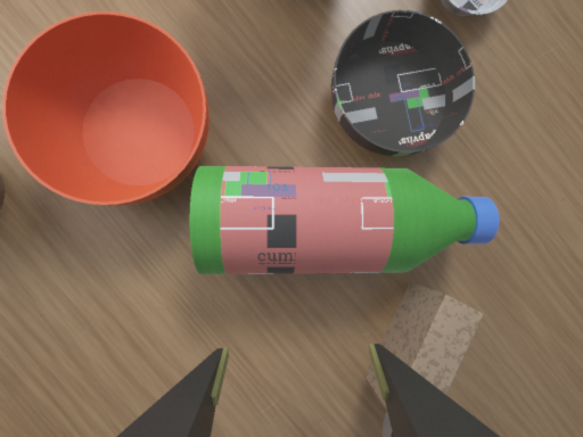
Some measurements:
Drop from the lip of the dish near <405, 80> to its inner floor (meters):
0.026
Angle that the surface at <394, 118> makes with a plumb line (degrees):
90
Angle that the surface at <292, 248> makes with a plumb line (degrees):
61
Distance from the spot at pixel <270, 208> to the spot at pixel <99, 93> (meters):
0.155
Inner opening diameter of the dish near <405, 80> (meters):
0.090
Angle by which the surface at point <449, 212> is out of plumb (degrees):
59
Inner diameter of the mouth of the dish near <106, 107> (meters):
0.104
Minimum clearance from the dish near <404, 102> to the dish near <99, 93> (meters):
0.078
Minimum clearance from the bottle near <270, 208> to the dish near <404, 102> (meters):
0.011
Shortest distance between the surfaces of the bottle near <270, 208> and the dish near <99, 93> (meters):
0.005
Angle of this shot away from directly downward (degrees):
5
